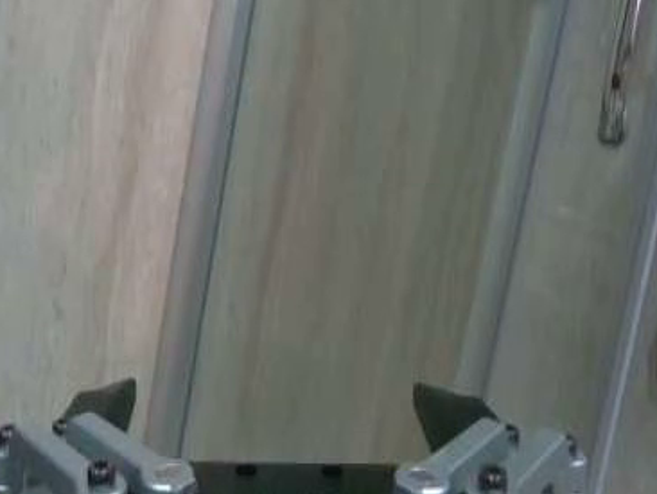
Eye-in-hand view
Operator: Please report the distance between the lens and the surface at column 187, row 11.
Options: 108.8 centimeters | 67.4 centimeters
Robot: 67.4 centimeters
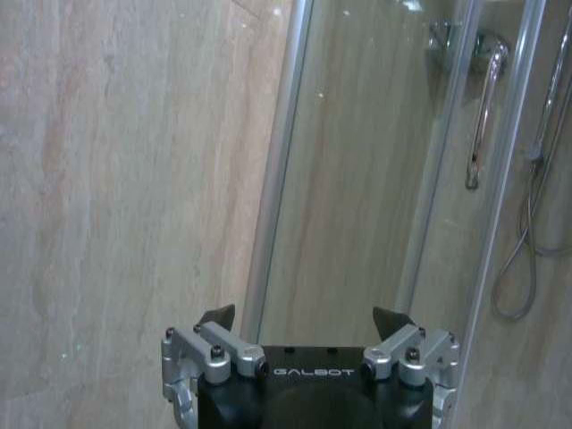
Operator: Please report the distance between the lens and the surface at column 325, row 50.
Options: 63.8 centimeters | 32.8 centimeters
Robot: 63.8 centimeters
